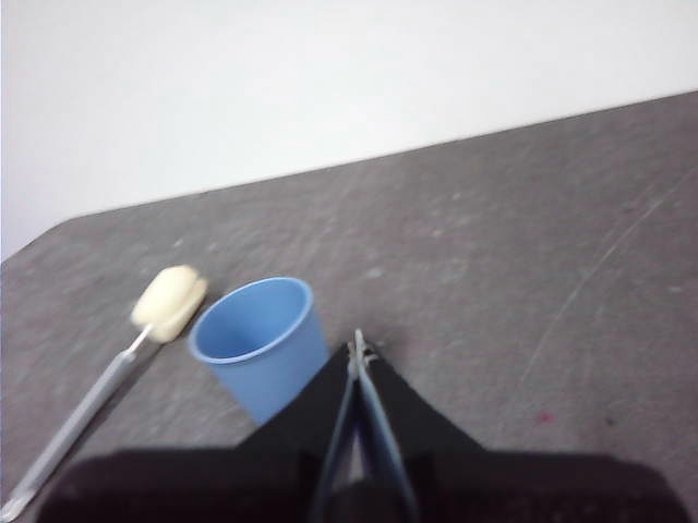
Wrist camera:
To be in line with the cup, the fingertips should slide 75 millimeters to the left.
